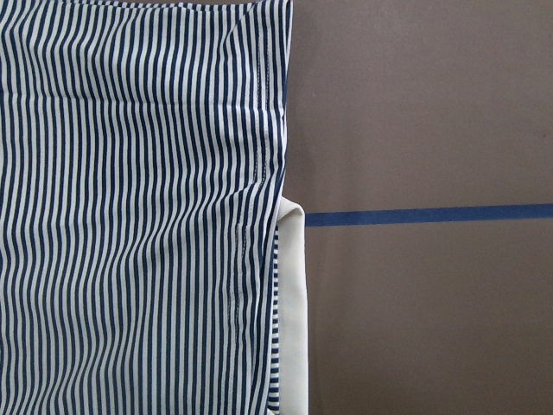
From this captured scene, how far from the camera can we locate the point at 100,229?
11.14 inches

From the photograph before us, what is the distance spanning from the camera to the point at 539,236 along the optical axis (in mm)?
276

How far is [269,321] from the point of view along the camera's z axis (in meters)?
0.272

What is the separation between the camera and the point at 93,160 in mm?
284

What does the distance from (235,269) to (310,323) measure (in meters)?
0.067

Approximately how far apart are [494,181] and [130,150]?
10.09 inches

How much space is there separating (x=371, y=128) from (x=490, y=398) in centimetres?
20.5

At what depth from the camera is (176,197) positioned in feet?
0.917

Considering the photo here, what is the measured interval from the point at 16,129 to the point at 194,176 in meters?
0.135

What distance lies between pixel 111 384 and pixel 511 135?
326mm

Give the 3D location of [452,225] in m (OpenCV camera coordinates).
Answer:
(0.122, 0.013, 0.279)

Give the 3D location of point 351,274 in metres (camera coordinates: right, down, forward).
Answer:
(0.052, 0.048, 0.281)

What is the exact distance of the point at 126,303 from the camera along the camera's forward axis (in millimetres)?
279

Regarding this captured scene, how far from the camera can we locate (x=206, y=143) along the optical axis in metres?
0.278

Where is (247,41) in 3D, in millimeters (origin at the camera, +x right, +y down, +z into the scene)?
(-21, -115, 278)

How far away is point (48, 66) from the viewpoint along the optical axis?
0.282 metres

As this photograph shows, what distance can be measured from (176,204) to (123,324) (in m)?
0.092

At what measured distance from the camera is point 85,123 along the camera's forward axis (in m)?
0.284
